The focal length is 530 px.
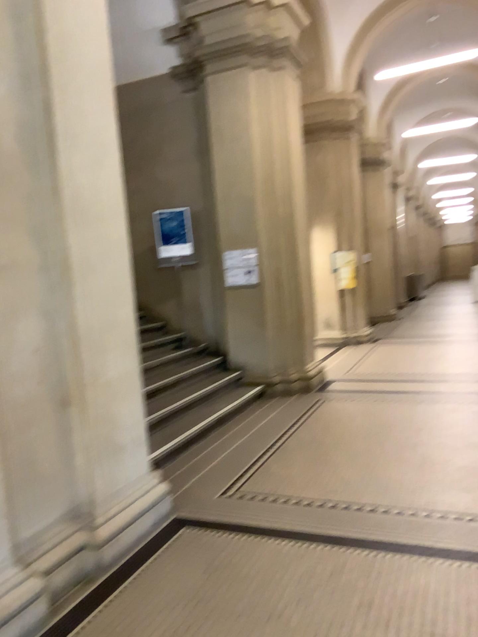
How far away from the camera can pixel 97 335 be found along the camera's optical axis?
116 inches

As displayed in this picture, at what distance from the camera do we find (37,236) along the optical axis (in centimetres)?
265

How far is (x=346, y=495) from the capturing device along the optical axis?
3480 mm

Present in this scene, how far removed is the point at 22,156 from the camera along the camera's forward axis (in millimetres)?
2584

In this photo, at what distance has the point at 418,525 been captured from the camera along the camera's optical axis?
2.99 metres

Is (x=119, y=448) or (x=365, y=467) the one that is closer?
(x=119, y=448)

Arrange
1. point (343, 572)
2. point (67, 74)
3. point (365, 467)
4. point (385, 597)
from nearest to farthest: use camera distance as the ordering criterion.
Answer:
point (385, 597) → point (343, 572) → point (67, 74) → point (365, 467)

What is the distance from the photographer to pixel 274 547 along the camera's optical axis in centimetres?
289

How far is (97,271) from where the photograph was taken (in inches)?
117

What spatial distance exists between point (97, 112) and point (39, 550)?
7.67 ft

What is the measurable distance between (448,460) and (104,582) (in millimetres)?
2550

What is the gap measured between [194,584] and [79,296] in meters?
1.57

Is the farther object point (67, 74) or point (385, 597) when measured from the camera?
point (67, 74)

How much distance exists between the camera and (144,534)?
3072mm

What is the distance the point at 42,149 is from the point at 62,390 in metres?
1.24

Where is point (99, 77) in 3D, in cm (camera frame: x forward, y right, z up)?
(302, -80, 137)

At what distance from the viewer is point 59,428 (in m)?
2.76

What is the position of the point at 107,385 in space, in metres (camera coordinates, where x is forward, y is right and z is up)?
(3.01, -0.76, -0.39)

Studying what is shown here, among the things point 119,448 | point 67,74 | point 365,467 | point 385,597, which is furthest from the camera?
point 365,467

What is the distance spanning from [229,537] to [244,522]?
0.19m

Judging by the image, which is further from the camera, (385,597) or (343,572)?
(343,572)

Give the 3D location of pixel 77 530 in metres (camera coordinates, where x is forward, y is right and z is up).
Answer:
(2.78, -0.86, -1.12)

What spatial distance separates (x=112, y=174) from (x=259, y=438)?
270 cm
